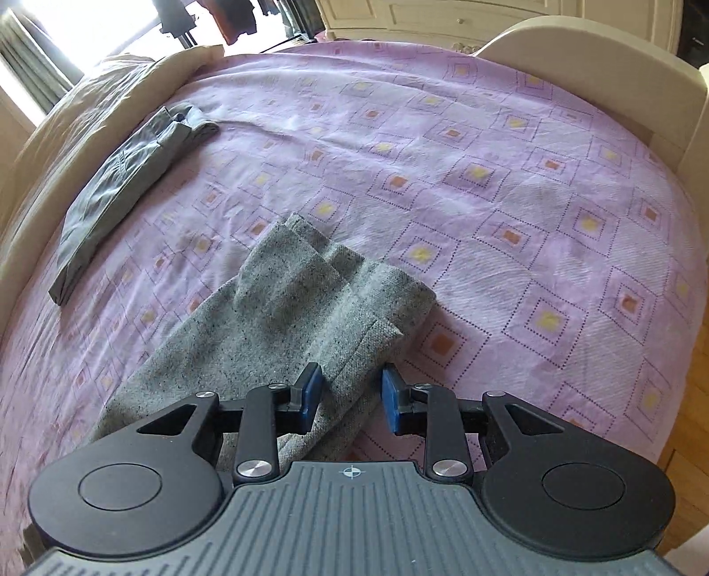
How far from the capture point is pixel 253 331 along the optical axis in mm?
174

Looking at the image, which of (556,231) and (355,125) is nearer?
(556,231)

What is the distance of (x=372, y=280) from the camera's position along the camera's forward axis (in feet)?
0.526

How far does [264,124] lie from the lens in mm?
327

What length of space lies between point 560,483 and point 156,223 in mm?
386

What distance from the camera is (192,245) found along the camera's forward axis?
27.3 cm

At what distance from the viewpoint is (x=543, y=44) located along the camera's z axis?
196mm

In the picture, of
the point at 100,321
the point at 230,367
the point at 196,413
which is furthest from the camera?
the point at 100,321

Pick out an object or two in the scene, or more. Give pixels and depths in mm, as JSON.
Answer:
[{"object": "grey pants", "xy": [301, 319], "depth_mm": 167}]

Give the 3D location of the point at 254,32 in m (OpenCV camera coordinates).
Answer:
(-0.542, -1.508, 1.368)

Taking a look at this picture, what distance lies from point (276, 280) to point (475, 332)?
110 millimetres

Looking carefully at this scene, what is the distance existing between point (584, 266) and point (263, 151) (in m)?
0.296

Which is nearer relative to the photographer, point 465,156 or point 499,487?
point 499,487

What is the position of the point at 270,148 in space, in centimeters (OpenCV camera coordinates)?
(-8.0, -15.1, 30.2)

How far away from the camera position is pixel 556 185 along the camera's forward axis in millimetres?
185

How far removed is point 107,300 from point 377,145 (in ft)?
1.052

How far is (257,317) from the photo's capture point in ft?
0.578

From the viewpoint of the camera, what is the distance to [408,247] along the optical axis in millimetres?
200
